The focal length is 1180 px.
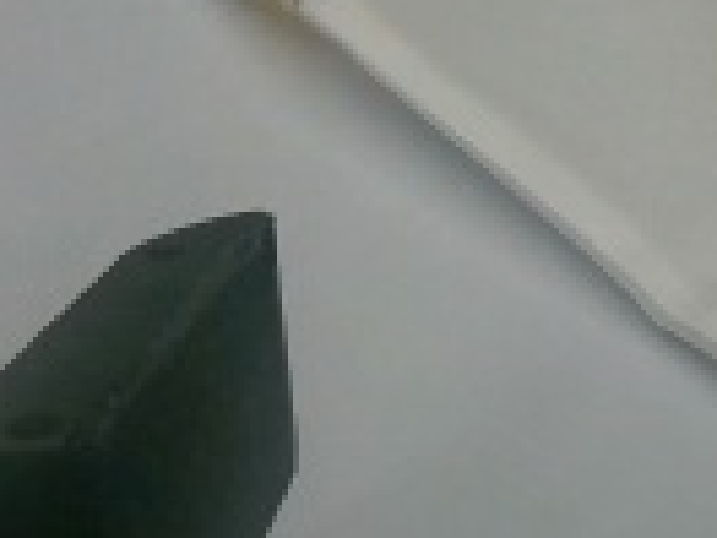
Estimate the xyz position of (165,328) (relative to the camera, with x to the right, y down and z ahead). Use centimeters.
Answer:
(-1.3, 0.4, 9.0)

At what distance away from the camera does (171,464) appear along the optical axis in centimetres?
8.7

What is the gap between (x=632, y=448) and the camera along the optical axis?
0.565 feet

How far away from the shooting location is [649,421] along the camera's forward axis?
17.5 centimetres

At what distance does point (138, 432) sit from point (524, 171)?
0.14 metres

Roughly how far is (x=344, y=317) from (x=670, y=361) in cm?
5.6

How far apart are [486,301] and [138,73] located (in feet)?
0.35

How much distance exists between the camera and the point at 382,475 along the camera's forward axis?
18.0 cm

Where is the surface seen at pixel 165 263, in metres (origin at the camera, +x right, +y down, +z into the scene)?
(-0.015, 0.000, 0.103)

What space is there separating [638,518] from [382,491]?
0.127ft

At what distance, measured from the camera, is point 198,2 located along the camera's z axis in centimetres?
28.6

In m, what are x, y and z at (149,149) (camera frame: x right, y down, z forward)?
(-0.040, -0.024, 0.251)

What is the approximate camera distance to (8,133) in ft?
0.87

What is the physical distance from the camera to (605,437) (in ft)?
0.57

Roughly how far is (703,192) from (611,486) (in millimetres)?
60

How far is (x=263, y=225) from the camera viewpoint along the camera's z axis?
0.354 feet

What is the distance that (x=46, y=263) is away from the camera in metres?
0.23

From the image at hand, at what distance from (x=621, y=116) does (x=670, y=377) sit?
59mm
